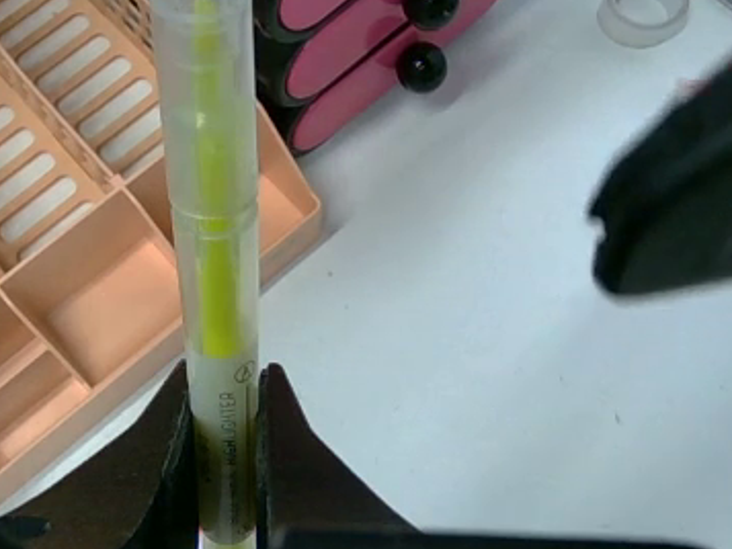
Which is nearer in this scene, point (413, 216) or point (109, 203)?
point (109, 203)

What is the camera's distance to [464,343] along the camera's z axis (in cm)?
46.9

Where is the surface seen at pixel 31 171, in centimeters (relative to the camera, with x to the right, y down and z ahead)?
(-21.3, -6.6, 49.0)

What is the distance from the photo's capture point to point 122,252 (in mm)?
441

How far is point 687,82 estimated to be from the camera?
533 millimetres

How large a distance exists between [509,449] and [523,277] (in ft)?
0.331

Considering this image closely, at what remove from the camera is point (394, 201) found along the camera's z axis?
496 millimetres

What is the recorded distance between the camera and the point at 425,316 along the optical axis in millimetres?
473

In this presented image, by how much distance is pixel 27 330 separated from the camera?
1.391 feet

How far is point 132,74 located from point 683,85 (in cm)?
35.3

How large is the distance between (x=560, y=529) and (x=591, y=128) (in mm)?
243

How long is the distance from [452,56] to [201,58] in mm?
479

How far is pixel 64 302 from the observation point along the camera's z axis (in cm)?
43.4

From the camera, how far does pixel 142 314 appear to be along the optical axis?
0.440 metres

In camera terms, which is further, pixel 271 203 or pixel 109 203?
pixel 271 203

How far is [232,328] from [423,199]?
1.329 feet

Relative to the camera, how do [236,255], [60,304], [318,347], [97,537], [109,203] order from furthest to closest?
1. [318,347]
2. [60,304]
3. [109,203]
4. [236,255]
5. [97,537]

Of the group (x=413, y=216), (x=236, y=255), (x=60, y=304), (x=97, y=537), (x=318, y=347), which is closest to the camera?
(x=97, y=537)

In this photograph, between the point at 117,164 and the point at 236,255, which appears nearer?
the point at 236,255

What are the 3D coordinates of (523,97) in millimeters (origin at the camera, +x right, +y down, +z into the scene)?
(98, -112, 525)

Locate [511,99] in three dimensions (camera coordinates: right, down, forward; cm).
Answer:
(9.1, -11.1, 52.4)

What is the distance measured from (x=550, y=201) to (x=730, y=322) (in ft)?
0.396

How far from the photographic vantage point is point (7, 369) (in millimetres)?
431
